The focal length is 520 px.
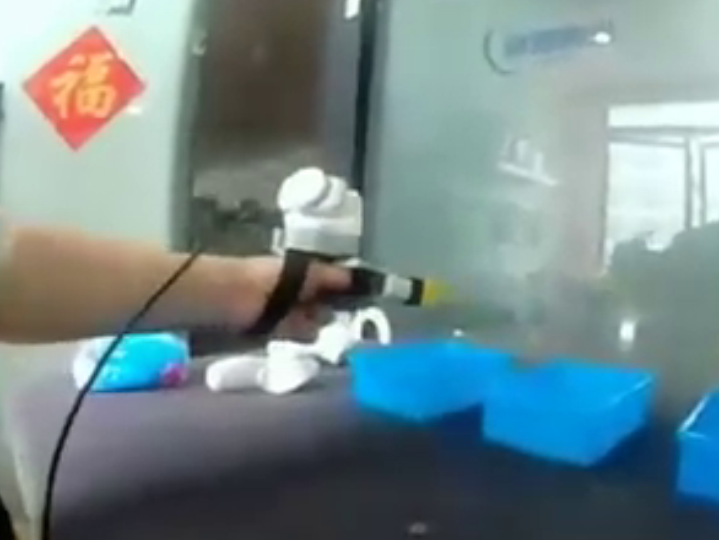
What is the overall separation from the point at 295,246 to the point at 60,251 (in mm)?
193

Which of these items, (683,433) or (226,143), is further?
(226,143)

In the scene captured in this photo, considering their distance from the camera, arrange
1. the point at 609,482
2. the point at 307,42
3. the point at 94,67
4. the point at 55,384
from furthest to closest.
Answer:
1. the point at 94,67
2. the point at 307,42
3. the point at 55,384
4. the point at 609,482

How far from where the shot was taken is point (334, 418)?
504mm

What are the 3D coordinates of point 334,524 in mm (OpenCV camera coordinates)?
(-18, 154, 292)

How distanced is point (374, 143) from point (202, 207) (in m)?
0.932

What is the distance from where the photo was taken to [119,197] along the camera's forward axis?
165.3 cm

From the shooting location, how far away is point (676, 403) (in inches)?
20.90

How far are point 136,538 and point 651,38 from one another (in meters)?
0.826

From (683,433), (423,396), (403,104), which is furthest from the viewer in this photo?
(403,104)

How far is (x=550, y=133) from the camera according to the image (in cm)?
75.3

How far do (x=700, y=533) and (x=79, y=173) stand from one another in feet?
6.012

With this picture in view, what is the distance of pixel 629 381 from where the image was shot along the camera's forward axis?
1.530 ft

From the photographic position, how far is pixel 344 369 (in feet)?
2.351

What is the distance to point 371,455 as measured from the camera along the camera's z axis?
1.338 feet

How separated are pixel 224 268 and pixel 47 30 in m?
1.648

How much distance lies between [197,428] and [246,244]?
117.0cm

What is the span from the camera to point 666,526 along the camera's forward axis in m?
0.257

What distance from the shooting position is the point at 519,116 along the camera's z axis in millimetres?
795

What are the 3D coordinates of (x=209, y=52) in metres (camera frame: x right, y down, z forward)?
(-0.563, -0.804, 1.751)

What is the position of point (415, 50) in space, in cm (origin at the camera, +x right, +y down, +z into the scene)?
(10.0, -43.5, 95.9)

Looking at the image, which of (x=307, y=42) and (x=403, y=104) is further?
(x=307, y=42)

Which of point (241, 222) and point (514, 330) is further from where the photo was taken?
point (241, 222)
